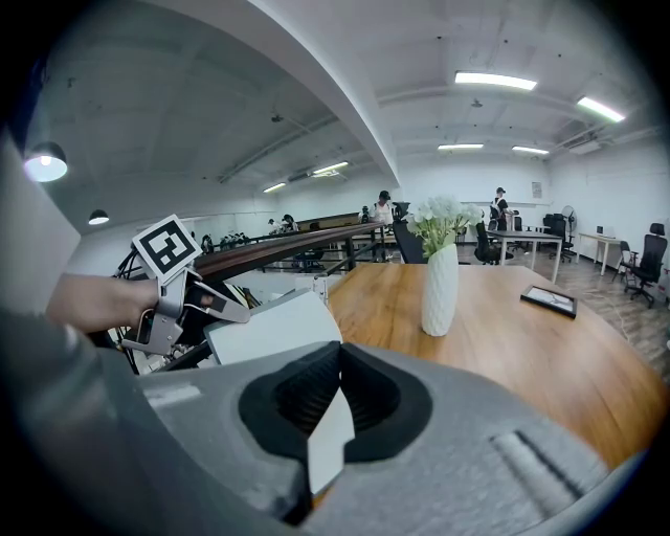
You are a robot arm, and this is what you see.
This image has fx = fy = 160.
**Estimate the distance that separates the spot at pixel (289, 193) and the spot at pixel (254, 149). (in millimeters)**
Roughly 2200 mm

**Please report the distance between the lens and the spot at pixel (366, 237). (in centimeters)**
Roughly 279.8 cm

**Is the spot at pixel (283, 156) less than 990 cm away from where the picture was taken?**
Yep

